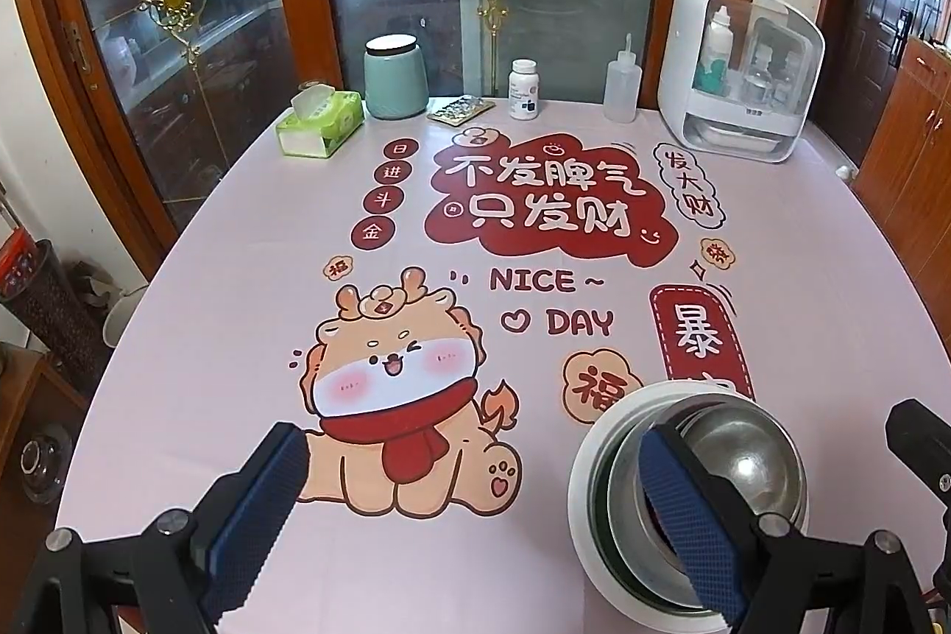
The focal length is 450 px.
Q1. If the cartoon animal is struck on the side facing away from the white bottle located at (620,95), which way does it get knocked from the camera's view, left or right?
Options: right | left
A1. right

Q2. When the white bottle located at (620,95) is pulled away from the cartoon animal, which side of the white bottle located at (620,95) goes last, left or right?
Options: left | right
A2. left

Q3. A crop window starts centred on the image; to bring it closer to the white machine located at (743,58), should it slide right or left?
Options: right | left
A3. right

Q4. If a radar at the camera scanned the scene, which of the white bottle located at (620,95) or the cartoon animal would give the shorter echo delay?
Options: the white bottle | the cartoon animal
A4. the cartoon animal

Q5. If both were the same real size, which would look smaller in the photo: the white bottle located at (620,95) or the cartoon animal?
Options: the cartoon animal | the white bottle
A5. the white bottle

